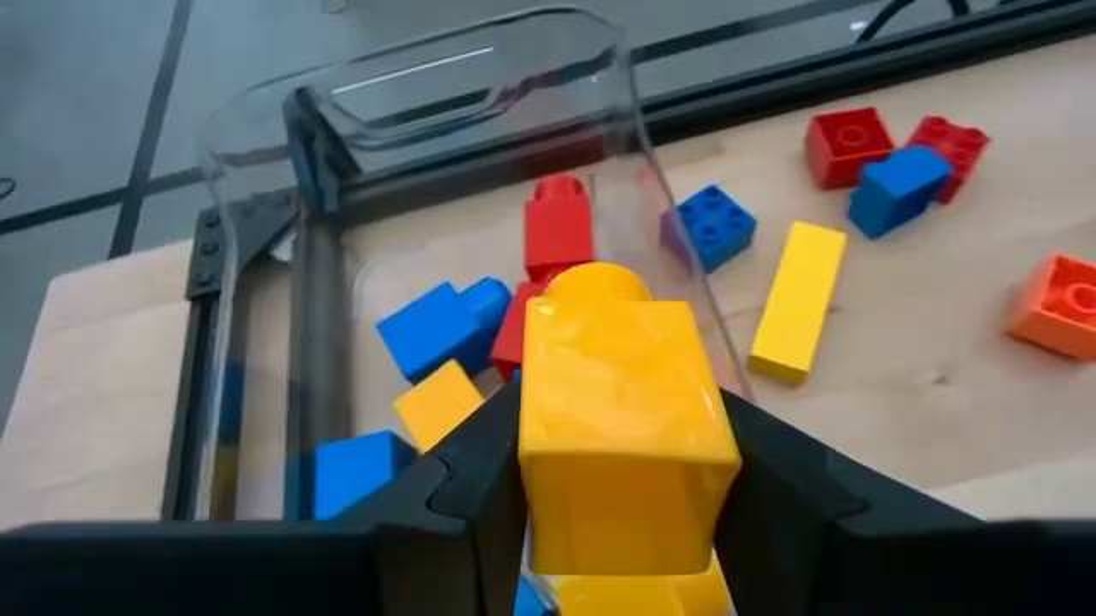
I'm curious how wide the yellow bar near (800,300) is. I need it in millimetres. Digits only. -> 26
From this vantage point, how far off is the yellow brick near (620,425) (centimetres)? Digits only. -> 8.0
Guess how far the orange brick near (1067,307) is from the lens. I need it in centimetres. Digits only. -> 21.7
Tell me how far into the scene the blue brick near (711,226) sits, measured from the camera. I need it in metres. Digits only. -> 0.261
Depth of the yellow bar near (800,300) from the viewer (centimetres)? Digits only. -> 24.5
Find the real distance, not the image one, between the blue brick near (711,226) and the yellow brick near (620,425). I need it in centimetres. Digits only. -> 20.1
